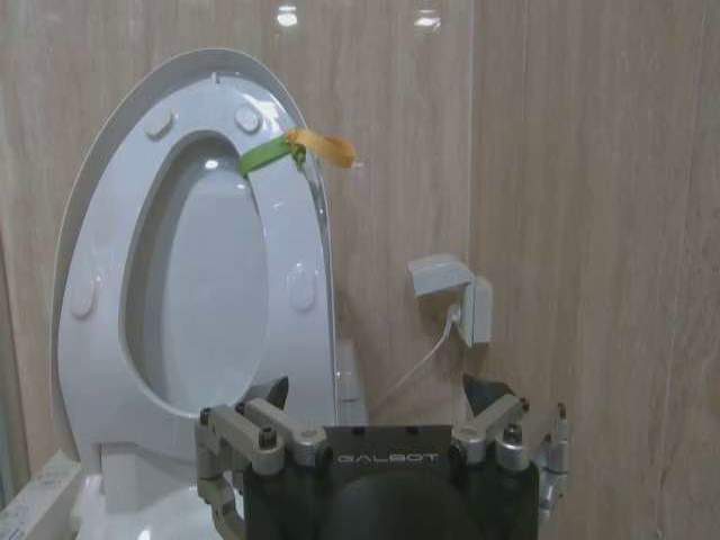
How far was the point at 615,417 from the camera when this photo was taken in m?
0.405

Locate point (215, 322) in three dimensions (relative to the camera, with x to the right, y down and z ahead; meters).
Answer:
(-0.223, 0.051, 0.545)

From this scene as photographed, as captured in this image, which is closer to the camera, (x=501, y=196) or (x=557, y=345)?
(x=557, y=345)

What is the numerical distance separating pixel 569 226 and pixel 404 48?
450 mm

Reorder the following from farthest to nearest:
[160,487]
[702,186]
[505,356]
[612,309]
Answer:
[505,356]
[160,487]
[612,309]
[702,186]

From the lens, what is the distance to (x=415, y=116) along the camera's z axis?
763mm

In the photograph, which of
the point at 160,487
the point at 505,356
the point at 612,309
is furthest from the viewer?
the point at 505,356

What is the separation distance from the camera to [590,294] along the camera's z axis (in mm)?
447

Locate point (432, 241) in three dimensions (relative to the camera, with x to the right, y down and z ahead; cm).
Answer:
(14.9, -5.9, 79.1)

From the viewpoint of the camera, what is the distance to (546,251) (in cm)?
54.8

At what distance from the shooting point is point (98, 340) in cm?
48.4

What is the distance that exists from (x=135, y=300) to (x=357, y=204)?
434 millimetres

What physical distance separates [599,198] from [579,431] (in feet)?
0.745

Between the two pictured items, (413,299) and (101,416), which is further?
(413,299)

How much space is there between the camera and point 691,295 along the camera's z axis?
0.308 m

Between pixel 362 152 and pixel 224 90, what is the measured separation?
0.302m

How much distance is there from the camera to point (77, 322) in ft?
1.581

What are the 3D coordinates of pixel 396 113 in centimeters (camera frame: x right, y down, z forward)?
(6.9, -25.9, 76.3)

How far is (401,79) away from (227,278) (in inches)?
18.49

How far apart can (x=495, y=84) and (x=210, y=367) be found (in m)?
0.646

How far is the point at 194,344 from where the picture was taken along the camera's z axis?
0.538 m

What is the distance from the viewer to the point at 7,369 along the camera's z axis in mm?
812

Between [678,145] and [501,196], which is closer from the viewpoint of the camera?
[678,145]
